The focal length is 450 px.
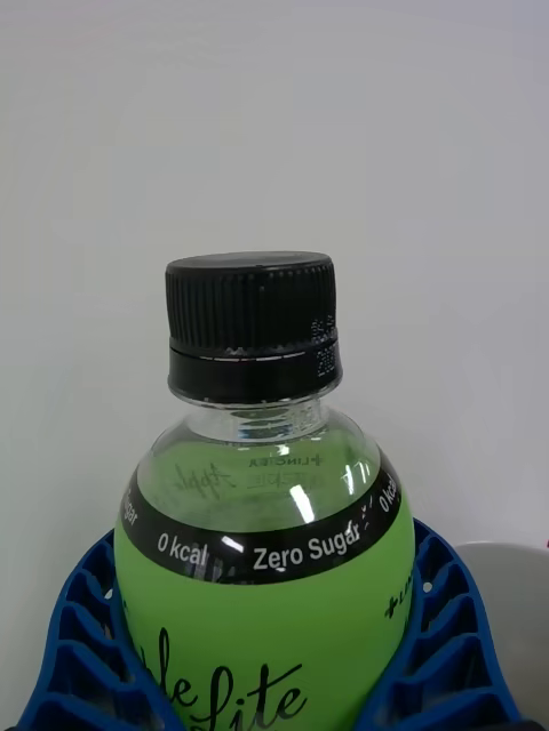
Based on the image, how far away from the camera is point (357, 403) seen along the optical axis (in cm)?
30.8

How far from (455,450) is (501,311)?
11.9cm

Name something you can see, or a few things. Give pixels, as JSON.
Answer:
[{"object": "PET bottle", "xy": [263, 571]}]

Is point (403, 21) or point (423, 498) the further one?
point (423, 498)

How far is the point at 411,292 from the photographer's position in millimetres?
311

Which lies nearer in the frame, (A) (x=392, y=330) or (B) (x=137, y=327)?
(B) (x=137, y=327)

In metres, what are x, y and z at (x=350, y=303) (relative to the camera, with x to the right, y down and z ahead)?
(0.051, -0.042, 0.294)

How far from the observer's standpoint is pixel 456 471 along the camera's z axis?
36.8 cm

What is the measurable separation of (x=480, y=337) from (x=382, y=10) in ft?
0.771

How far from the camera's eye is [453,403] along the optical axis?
359 millimetres

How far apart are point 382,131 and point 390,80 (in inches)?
1.24

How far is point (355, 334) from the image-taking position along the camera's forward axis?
299 millimetres

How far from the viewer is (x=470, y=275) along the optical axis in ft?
1.119

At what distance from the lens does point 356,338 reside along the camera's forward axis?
0.983 ft

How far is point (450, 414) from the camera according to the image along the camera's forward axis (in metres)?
0.359

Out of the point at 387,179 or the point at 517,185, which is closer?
the point at 387,179

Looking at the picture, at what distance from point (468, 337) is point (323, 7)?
0.799 ft

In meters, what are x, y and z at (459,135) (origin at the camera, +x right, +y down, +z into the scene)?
(0.129, -0.161, 0.309)
